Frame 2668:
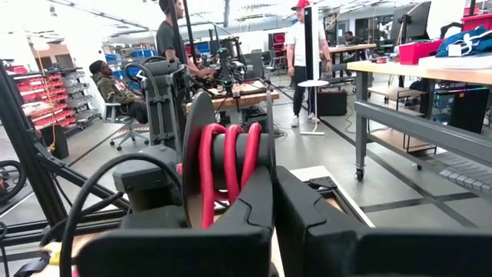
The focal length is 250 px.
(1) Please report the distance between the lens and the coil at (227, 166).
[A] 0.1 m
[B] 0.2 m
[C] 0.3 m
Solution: A
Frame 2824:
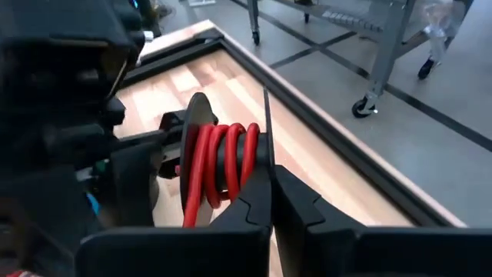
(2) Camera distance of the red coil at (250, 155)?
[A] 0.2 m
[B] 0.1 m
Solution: B
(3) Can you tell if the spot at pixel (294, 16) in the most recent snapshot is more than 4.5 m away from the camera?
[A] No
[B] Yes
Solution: A
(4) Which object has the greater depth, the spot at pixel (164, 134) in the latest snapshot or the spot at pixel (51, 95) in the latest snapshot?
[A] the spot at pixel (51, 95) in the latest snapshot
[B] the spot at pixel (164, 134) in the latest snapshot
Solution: B
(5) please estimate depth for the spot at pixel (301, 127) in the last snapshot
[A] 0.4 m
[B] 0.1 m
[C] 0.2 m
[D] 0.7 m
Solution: A
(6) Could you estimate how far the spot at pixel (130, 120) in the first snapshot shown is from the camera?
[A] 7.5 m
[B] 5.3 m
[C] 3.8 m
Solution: C
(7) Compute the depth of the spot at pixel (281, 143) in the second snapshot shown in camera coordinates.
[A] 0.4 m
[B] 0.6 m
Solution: A
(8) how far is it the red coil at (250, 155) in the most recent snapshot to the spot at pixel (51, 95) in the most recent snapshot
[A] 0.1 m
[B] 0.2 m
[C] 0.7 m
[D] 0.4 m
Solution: A
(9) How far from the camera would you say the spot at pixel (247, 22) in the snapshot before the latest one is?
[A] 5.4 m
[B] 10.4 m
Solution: A
